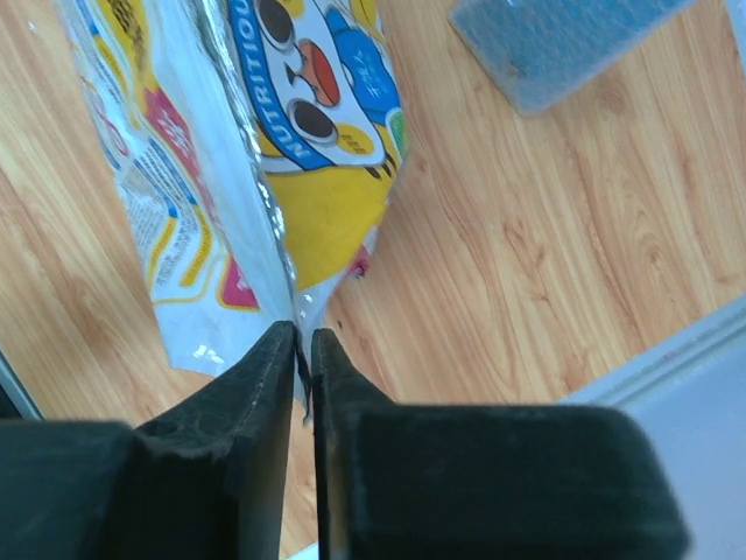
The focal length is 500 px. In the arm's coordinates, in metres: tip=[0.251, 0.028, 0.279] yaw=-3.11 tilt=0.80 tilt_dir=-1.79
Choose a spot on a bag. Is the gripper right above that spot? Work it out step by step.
Bag: pixel (298, 117)
Spot straight below the gripper: (240, 264)
Gap right in the picture: about 0.016 m
Gap up in the picture: about 0.081 m
Picture right, in the arm's axes = (cos(yaw), sin(yaw)) = (cos(-3.11), sin(-3.11)) = (-1.000, -0.032)
Picture up, in the arm's axes = (-sin(yaw), cos(yaw)) = (0.032, -1.000)
Move = gap right * picture right + gap up * picture up = 0.016 * (-1.000, -0.032) + 0.081 * (0.032, -1.000) = (-0.013, -0.082) m
New position = tip + move = (0.251, 0.028) + (-0.013, -0.082) = (0.238, -0.054) m
Length of the move = sqrt((-0.013)^2 + (-0.082)^2) = 0.083 m
Lined up (within 0.02 m)? 0.083 >= 0.02, so no
